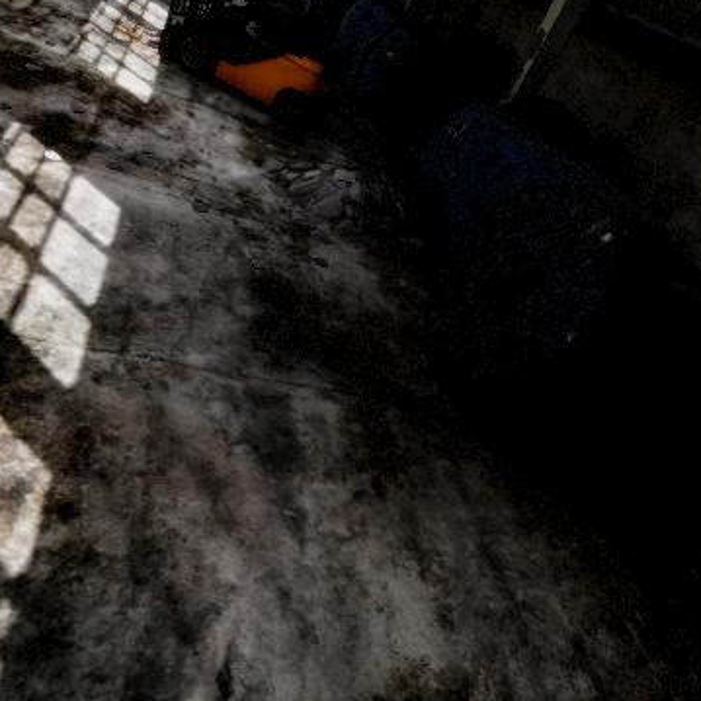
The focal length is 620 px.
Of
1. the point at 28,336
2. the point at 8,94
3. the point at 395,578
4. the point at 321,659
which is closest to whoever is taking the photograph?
the point at 321,659

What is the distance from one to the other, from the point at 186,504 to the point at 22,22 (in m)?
8.61

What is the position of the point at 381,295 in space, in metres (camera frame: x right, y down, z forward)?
(0.36, -0.65, 7.02)

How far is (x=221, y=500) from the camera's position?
4.12 meters

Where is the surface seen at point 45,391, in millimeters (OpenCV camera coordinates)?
(-1967, 239, 4229)

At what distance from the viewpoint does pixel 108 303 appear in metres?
5.11

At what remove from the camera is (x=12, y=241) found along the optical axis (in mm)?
5231

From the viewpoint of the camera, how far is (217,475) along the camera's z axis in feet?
14.0

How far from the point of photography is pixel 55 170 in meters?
6.31

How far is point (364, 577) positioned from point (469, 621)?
2.44ft

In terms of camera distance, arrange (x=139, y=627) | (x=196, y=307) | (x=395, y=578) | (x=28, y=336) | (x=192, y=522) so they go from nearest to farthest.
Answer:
(x=139, y=627), (x=192, y=522), (x=395, y=578), (x=28, y=336), (x=196, y=307)

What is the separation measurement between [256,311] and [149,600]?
2.88 meters

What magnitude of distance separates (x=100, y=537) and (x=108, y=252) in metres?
2.85

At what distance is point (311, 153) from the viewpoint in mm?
9704

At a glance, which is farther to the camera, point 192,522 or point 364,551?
point 364,551

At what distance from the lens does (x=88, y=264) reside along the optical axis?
5.39 meters

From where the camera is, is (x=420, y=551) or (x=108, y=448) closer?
(x=108, y=448)

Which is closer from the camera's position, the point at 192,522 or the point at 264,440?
the point at 192,522

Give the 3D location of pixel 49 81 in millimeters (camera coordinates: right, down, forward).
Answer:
(-3832, -3470, 7885)

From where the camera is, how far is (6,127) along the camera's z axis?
6575mm

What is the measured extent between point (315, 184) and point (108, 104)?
2.87 metres

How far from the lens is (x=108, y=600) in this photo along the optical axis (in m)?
3.41

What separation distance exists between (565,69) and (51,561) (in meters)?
16.7
